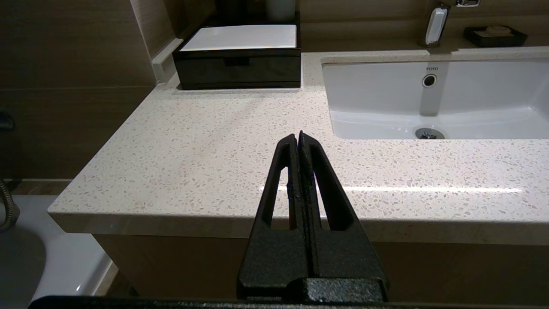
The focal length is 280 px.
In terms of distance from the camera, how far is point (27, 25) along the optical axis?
0.474m

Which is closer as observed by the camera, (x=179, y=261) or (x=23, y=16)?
(x=179, y=261)

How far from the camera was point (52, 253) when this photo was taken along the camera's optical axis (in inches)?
20.45

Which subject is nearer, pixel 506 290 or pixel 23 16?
pixel 506 290

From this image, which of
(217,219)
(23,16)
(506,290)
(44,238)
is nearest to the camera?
(217,219)

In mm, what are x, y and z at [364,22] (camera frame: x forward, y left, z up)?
(658, -215, 321)

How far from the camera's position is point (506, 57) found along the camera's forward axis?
574mm

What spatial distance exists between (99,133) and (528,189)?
0.726 metres

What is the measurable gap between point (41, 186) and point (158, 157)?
21.42 inches

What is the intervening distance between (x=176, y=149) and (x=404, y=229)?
29.0 cm

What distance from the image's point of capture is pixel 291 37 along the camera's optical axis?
1.636 feet

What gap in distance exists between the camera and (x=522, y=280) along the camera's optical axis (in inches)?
13.69

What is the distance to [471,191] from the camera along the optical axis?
292 mm

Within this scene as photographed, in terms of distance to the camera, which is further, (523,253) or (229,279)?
(229,279)

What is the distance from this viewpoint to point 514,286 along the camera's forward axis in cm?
35.9

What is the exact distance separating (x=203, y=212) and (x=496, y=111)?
0.699 m

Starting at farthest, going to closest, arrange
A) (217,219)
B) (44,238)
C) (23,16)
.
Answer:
1. (44,238)
2. (23,16)
3. (217,219)

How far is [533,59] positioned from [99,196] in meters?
0.810

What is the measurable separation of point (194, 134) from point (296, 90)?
0.649 feet

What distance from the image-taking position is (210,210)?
0.290 meters

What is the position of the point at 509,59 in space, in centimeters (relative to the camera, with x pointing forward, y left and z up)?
(57.4, -48.8, 20.4)

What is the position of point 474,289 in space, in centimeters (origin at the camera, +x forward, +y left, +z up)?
(36.9, -26.7, -17.5)

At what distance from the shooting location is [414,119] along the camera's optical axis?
2.178ft
